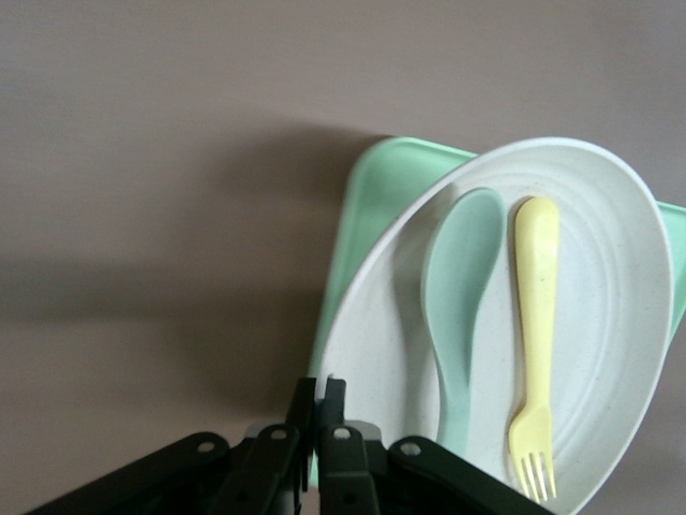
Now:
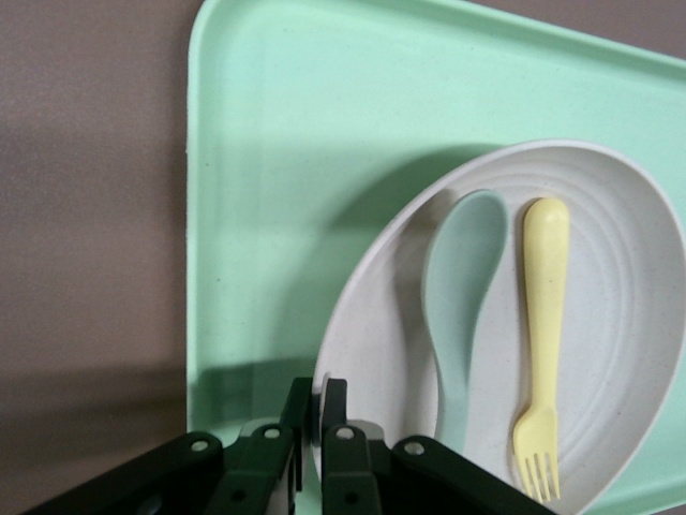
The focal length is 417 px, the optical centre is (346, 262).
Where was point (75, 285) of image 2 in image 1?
[270, 285]
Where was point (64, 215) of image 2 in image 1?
[273, 249]
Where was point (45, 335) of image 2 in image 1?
[251, 308]
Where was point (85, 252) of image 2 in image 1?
[278, 268]
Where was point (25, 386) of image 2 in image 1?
[237, 333]
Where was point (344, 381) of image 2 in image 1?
moved
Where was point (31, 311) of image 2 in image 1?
[248, 296]
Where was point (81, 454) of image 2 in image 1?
[254, 373]
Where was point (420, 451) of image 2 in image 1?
on the gripper
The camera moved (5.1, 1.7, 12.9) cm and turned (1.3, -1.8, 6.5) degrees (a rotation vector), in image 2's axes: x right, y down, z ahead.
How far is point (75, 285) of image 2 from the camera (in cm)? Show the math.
Same point in image 1: (270, 285)
Lens distortion: small
With the camera's turn undone = (270, 285) rotated by (-1.3, 1.8, -6.5) degrees = (287, 302)
Shift in x = 287 - 75 = 212 px
Pixels from centre = 287 - 346 = -59 px
Depth = (focal length · move right - pixels from centre · move ahead) / shift = (417 · 5.1 - (-59) · 12.9) / 212 = (2126.7 - (-761.1)) / 212 = 2887.8 / 212 = 13.6 cm
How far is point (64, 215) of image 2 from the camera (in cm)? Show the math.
Same point in image 1: (273, 249)
Lens distortion: small
With the camera's turn undone = (273, 249) rotated by (-1.3, 1.8, -6.5) degrees = (286, 266)
Shift in x = 286 - 64 = 222 px
Pixels from centre = 286 - 346 = -60 px
Depth = (focal length · move right - pixels from centre · move ahead) / shift = (417 · 5.1 - (-60) · 12.9) / 222 = (2126.7 - (-774)) / 222 = 2900.7 / 222 = 13.1 cm
